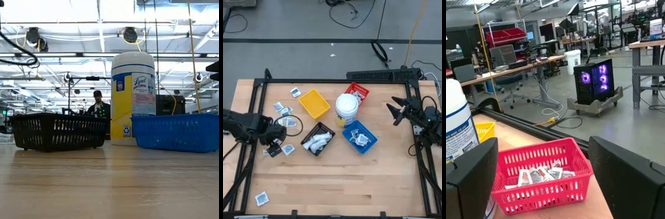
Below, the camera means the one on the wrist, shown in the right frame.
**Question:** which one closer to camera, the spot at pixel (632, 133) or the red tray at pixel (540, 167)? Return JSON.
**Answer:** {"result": "red tray at pixel (540, 167)"}

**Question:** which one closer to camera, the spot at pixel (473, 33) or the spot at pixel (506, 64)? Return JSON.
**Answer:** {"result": "spot at pixel (506, 64)"}

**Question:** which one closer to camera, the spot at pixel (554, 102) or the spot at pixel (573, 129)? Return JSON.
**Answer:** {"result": "spot at pixel (573, 129)"}

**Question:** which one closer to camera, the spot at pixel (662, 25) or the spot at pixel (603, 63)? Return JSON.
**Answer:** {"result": "spot at pixel (662, 25)"}

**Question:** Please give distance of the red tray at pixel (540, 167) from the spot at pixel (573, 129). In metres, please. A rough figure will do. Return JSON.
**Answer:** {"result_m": 1.8}

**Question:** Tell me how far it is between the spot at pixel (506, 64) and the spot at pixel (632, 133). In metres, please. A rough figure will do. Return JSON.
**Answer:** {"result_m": 1.8}

